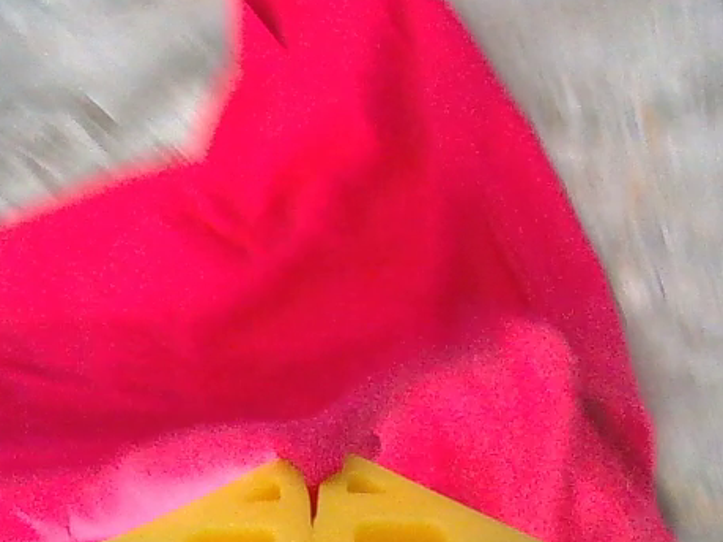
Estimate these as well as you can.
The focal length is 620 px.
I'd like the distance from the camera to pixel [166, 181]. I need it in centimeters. 38.0 centimeters
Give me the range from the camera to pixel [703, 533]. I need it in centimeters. 26.4 centimeters
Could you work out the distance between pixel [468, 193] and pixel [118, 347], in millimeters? 242 millimeters
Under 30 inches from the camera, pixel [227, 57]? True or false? true
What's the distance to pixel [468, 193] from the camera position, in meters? 0.299 meters
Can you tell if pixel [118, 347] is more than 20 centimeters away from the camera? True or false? true
